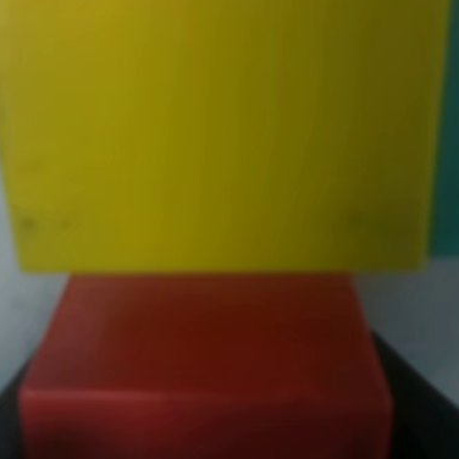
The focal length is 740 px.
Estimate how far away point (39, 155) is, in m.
0.070
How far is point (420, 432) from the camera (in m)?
0.091
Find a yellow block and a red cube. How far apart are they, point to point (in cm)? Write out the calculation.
Yellow block: at (215, 62), depth ≈ 6.5 cm
Red cube: at (164, 376), depth ≈ 8.6 cm
Offset across the image ≈ 3.3 cm
Depth offset = 8.6 - 6.5 = 2.1 cm
Total distance = sqrt(offset across the image^2 + depth offset^2) = sqrt(3.3^2 + 2.1^2) = 3.9 cm
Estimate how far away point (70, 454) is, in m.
0.090
